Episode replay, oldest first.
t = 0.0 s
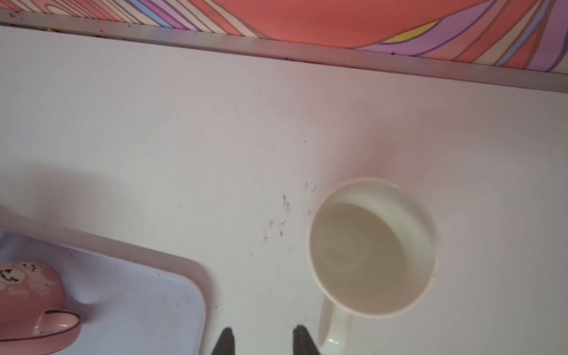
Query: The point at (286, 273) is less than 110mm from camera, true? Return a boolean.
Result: False
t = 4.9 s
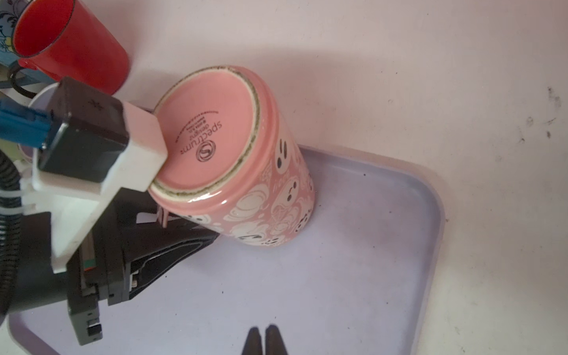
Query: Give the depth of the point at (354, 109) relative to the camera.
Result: 259mm
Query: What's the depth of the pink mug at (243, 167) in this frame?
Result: 122mm
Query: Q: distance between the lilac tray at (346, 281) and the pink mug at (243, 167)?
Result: 141mm
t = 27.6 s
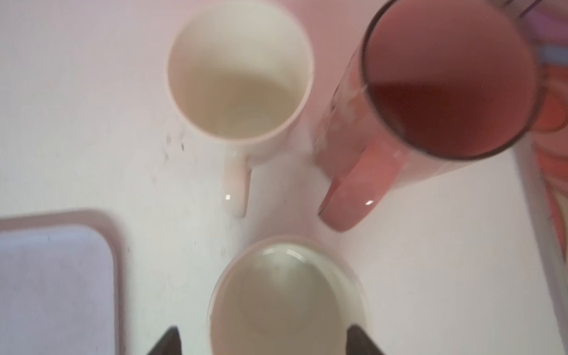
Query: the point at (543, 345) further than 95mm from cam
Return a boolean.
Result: True
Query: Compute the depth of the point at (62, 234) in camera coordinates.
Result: 205mm
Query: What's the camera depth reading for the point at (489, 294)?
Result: 235mm
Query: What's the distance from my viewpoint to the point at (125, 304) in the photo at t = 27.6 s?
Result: 203mm
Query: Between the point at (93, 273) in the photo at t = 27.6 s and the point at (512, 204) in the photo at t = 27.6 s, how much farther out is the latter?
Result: 50mm
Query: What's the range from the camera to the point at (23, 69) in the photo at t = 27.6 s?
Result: 232mm
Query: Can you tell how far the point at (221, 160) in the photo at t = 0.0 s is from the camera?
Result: 291mm
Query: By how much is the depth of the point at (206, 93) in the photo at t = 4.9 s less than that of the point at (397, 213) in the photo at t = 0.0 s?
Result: 53mm
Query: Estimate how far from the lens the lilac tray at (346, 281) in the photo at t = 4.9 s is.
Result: 213mm
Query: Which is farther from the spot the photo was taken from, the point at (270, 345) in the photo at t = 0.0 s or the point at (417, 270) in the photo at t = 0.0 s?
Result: The point at (270, 345) in the photo at t = 0.0 s
